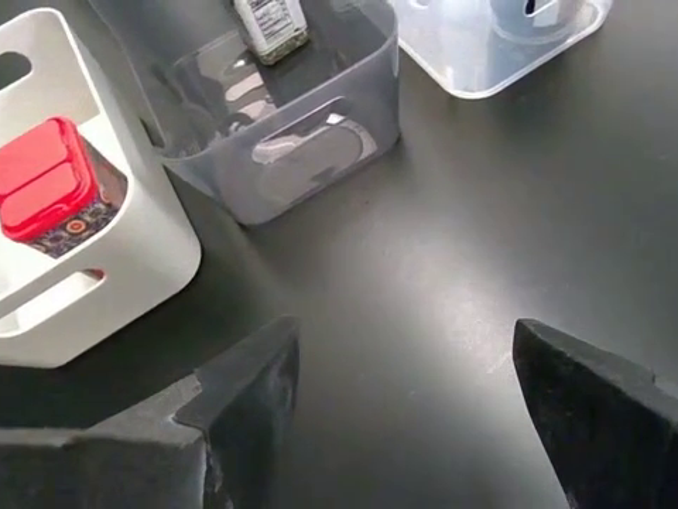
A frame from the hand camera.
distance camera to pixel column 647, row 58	28 cm.
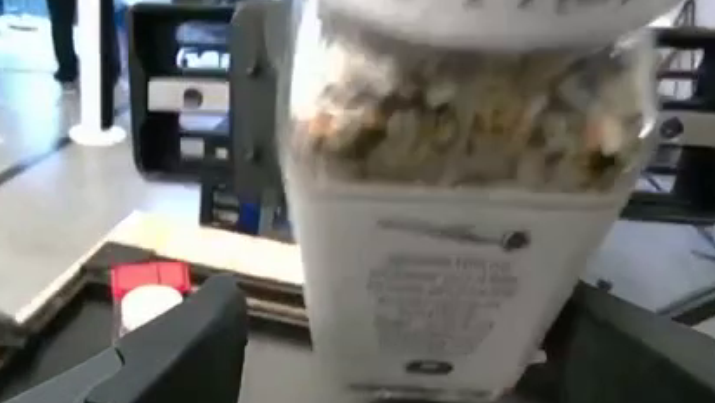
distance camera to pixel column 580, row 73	7 cm.
